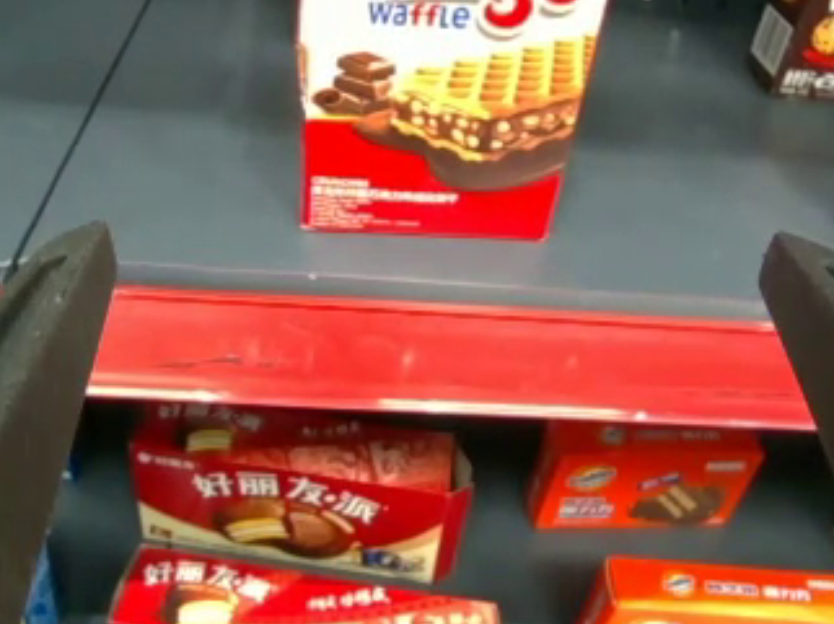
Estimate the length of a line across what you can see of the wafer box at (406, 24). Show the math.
Actual size ≈ 9.8 cm
Endpoints: (298, 23), (601, 28)
Size in pixels = sqrt((601 - 298)^2 + (28 - 23)^2) = 303 px
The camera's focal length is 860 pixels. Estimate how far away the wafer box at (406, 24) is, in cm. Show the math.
Depth = focal length * actual size / size in pixels = 860 * 9.8 / 303 = 27.8 cm
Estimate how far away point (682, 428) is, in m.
0.629
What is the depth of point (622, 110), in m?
0.428
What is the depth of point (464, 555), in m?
0.664
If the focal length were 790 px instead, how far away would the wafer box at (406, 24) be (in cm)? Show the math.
Depth = focal length * actual size / size in pixels = 790 * 9.8 / 303 = 25.6 cm
